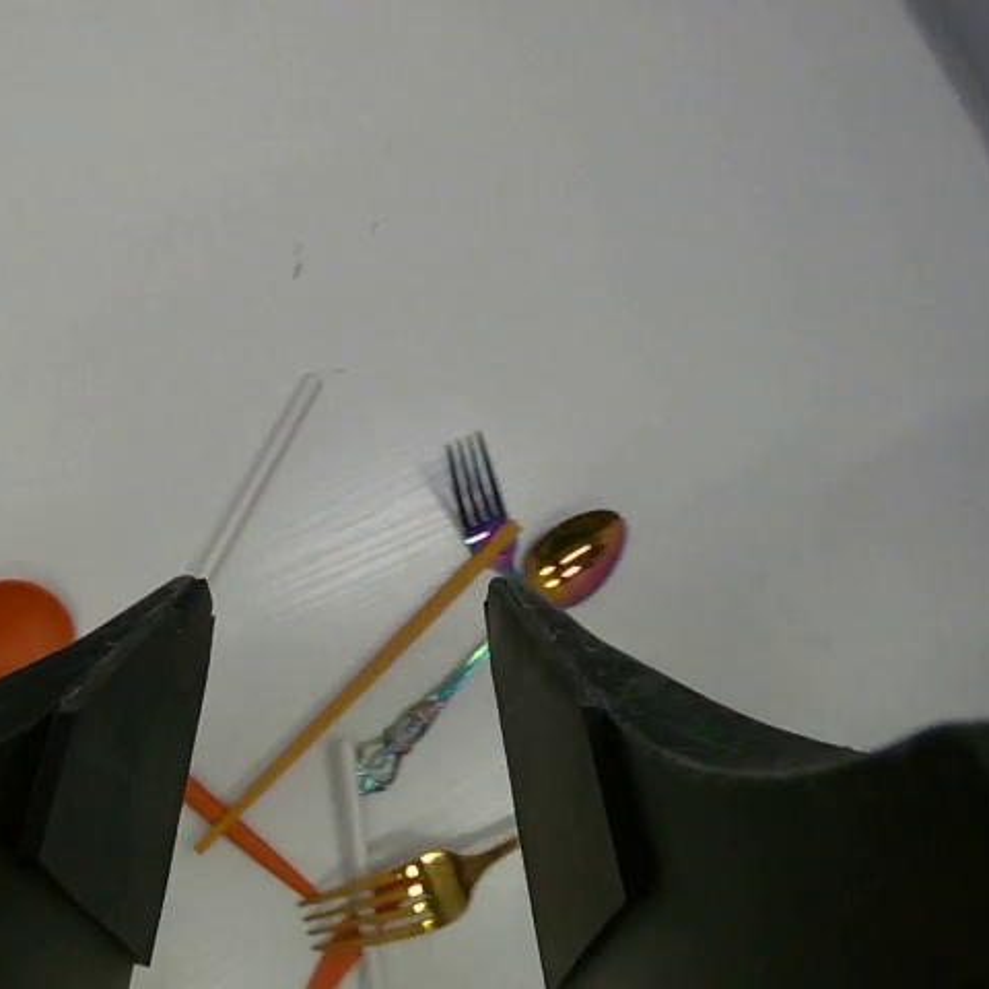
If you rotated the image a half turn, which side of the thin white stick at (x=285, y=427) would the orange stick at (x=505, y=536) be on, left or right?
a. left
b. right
a.
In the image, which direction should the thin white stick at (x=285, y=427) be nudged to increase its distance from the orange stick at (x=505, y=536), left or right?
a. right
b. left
b.
